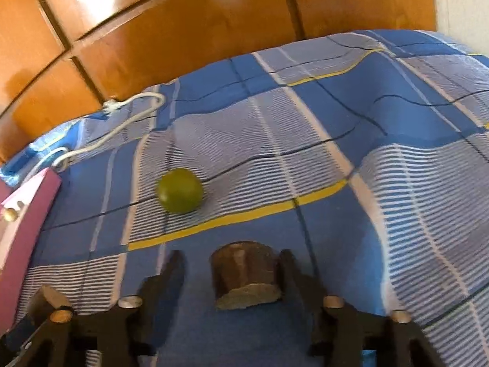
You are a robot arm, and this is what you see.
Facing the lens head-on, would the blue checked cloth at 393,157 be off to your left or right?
left

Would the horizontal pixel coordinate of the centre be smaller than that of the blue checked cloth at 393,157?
yes

